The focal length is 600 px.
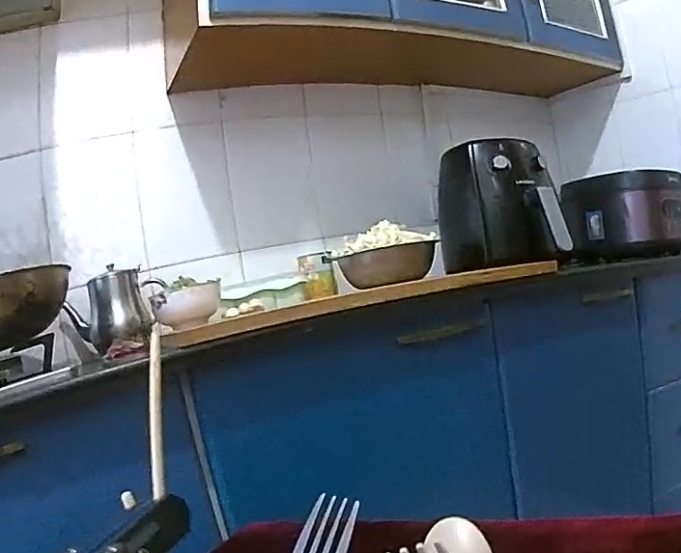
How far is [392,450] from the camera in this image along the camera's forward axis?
2.601 ft

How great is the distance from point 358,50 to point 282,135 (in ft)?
0.843

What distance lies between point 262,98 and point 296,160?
16.8cm

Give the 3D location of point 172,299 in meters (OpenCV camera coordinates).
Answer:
(-0.267, 0.026, 0.920)

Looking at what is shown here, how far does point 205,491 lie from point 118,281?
1.668ft

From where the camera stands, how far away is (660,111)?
135.7cm

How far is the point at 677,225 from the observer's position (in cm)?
121.5

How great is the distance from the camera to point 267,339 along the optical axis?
28.81 inches

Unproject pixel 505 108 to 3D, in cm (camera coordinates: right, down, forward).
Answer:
(44.3, -49.7, 161.2)

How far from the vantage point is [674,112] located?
1.317m

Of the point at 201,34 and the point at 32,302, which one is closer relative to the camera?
the point at 32,302

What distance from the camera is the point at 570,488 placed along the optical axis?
0.939 metres

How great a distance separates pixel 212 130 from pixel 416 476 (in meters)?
0.853

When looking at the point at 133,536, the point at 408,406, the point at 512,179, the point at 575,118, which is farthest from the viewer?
the point at 575,118

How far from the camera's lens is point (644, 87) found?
138.8 cm

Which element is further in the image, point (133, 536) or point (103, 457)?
point (103, 457)

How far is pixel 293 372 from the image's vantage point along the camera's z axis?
0.742 m

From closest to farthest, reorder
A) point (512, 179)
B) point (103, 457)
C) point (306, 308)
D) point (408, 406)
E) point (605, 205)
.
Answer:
point (103, 457), point (306, 308), point (408, 406), point (512, 179), point (605, 205)

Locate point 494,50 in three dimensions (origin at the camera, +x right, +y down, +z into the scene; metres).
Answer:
(0.320, -0.535, 1.269)

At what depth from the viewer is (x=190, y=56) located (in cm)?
106.1

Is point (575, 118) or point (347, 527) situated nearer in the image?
point (347, 527)

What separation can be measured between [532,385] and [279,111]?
831 millimetres

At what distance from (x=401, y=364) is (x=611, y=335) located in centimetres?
46.1
